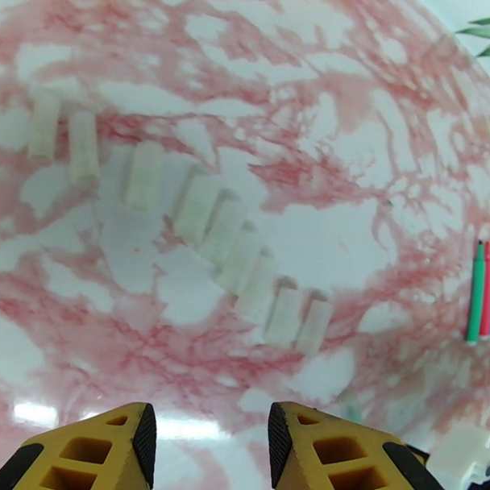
1. After a vertical flip of this frame, where would the red pen at column 487, row 305 appear: left or right?
Right
2. Suppose the green pen at column 478, row 264 is slid to the right in the camera's view while the gripper stays still. Relative to the gripper, is the green pen at column 478, row 264 moving toward it or away from it?
Away from it
3. Is the green pen at column 478, row 264 inside a full-height crop that spans from the image's right edge to the gripper?
Yes
